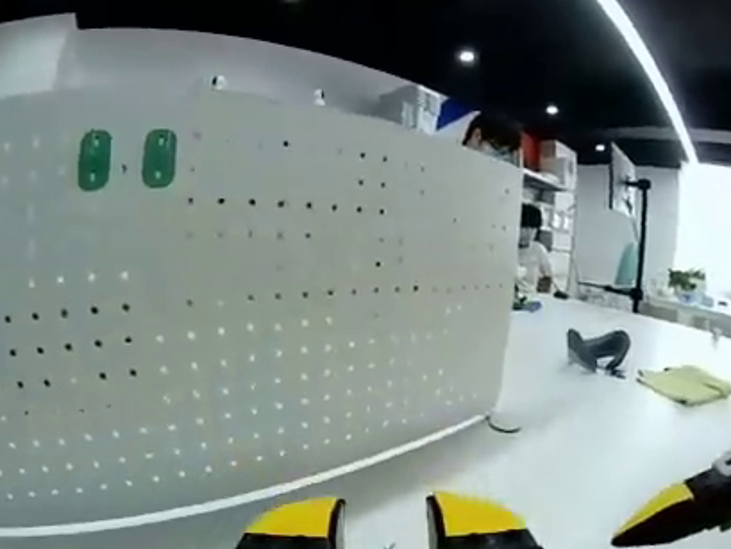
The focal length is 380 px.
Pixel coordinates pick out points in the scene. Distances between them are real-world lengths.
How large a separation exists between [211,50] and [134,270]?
9.369 ft

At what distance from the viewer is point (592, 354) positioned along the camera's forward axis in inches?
29.02

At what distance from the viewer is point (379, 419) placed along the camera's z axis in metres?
0.397

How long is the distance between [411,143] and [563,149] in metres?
5.228

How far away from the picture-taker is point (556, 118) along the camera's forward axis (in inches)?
164.11

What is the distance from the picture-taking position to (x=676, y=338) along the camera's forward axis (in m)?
1.062

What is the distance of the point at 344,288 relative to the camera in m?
0.350

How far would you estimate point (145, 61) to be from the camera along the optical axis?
6.722 ft

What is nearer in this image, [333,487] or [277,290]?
[277,290]

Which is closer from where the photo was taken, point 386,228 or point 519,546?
point 519,546

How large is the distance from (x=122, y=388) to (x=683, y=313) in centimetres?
365.2

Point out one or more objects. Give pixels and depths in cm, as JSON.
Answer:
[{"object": "pegboard", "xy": [208, 329], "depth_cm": 28.1}]

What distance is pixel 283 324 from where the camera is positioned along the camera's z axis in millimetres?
319

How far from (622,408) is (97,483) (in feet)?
2.493

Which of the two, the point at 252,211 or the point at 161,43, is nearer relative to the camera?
the point at 252,211

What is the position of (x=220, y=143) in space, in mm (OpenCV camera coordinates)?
(-112, -104, 268)

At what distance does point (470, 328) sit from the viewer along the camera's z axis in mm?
465

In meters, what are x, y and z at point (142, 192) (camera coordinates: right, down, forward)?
(-0.163, -0.065, 0.239)
